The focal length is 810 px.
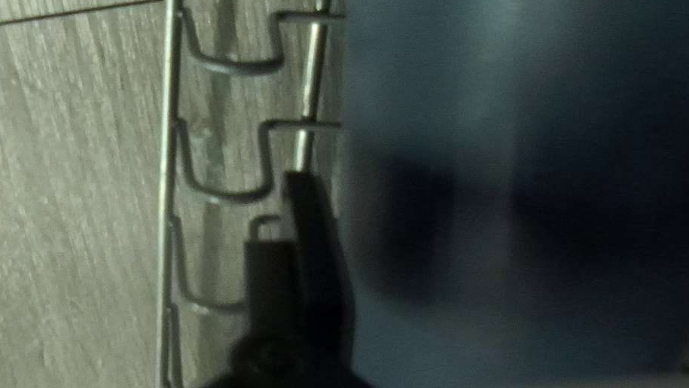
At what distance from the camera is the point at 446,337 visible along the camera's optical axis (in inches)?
6.27

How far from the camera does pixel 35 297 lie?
0.741 feet

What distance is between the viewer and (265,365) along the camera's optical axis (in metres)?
0.108

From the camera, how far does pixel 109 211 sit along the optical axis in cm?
21.8

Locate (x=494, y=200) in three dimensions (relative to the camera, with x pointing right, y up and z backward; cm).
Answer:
(2.5, -0.1, -14.3)

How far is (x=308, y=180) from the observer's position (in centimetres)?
14.3

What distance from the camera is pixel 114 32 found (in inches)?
7.72

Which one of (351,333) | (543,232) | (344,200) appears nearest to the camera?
(351,333)

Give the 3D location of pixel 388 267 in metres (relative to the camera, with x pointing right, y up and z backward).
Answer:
(0.008, -0.014, -0.160)

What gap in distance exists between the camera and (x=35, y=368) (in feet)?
0.777

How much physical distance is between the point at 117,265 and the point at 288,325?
119 millimetres

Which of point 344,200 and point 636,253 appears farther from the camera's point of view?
point 344,200

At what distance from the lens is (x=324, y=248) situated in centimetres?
12.7

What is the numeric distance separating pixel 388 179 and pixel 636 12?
1.99 inches

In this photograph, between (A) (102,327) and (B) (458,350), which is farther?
(A) (102,327)

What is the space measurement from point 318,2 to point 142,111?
0.053 m

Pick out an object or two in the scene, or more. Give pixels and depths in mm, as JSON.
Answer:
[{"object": "smooth blue cup", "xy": [537, 24], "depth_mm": 126}]
